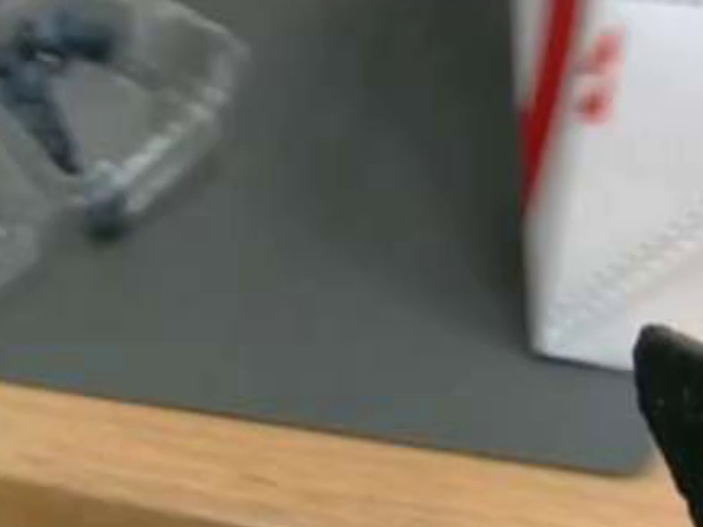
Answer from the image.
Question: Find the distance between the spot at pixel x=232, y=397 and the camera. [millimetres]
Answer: 263

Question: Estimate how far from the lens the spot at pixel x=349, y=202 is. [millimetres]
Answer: 359

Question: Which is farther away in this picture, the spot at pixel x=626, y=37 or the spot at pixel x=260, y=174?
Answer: spot at pixel x=260, y=174

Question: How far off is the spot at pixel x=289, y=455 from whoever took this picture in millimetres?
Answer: 246

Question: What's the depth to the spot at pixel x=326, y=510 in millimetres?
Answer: 230

